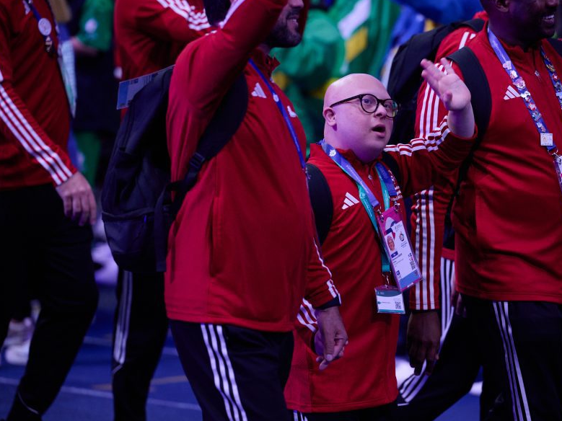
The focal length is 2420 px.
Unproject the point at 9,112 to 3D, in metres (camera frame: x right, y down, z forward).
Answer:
(-0.99, -0.36, 8.88)

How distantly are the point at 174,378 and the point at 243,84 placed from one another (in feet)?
24.5

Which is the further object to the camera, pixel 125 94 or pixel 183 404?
pixel 183 404

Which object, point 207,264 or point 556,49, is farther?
point 556,49

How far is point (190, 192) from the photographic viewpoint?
6.57 metres

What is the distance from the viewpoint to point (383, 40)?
17039 mm

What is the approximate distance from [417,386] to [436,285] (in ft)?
4.78

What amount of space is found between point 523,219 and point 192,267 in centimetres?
158

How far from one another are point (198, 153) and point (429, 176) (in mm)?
1618

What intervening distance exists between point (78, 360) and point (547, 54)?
7148 mm

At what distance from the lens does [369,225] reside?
7.75 m

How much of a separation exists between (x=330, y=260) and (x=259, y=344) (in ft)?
3.82

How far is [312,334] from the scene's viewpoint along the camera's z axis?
25.0 feet

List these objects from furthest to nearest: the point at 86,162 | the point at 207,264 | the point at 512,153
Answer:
the point at 86,162 → the point at 512,153 → the point at 207,264

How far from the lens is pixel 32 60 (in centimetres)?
952

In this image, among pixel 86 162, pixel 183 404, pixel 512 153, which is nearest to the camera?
pixel 512 153

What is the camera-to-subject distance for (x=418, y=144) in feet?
26.6

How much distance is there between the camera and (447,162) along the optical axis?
7846 mm

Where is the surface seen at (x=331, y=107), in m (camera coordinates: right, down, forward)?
(0.17, -0.34, 8.12)

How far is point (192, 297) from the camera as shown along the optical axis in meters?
6.56

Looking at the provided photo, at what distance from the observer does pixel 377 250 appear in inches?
307

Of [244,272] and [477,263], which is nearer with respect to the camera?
[244,272]

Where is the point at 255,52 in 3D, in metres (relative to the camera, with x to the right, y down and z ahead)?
(-0.07, -0.45, 6.90)
